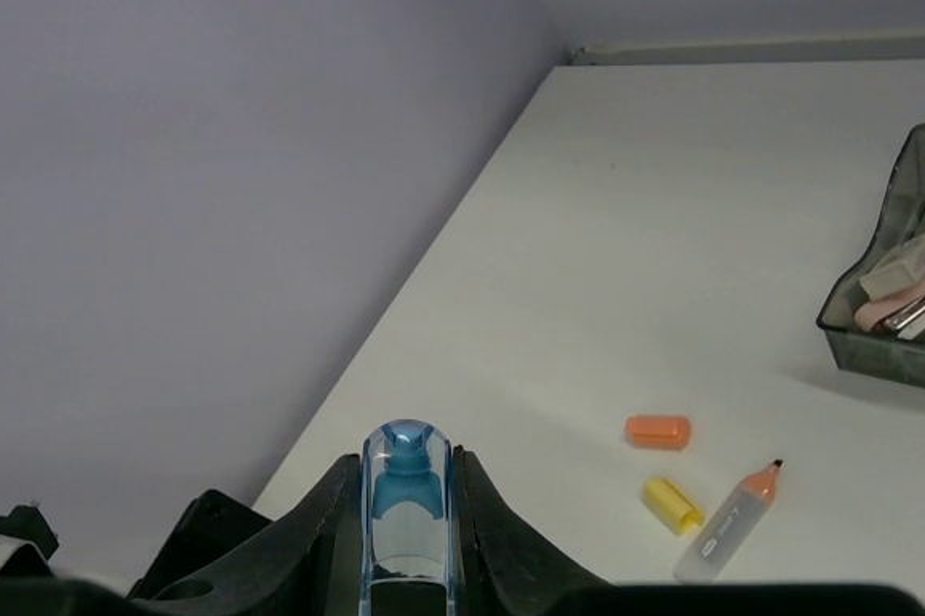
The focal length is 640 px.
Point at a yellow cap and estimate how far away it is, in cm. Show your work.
Position in the image: (664, 500)
Edges: (648, 481), (692, 525)
Size in pixels = √((692 − 648)² + (525 − 481)²) = 62 px
True size ≈ 4.1 cm
Distance from the camera = focal length × true size ÷ size in pixels = 640 × 4.1 ÷ 62 = 42.3 cm
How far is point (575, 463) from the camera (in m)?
0.518
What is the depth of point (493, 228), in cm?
71.0
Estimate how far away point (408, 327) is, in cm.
71.8
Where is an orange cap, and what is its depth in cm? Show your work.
Position in the image: (664, 432)
Edges: (626, 432), (690, 432)
Size in pixels = 690 − 626 = 64 px
True size ≈ 4.6 cm
Distance from the camera = focal length × true size ÷ size in pixels = 640 × 4.6 ÷ 64 = 46.0 cm
